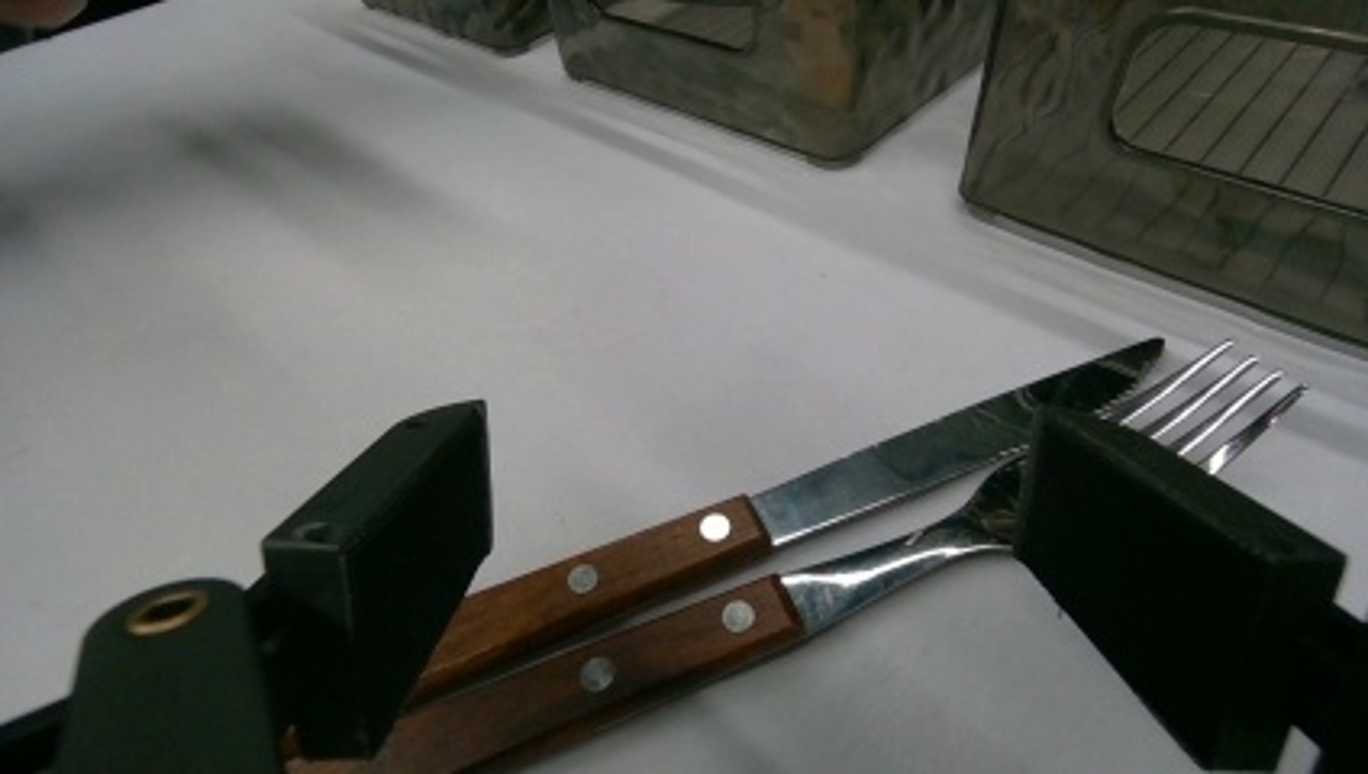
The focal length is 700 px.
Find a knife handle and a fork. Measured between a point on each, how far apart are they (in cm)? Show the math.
Knife handle: at (514, 620), depth ~ 12.9 cm
Fork: at (624, 672), depth ~ 12.2 cm
Offset across the image ~ 2.2 cm
Depth offset = 12.9 - 12.2 = 0.7 cm
Straight-line distance = sqrt(offset across the image**2 + depth offset**2) = sqrt(2.2**2 + 0.7**2) = 2.3 cm
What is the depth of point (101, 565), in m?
0.16
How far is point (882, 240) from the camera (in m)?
0.20
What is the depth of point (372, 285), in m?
0.22
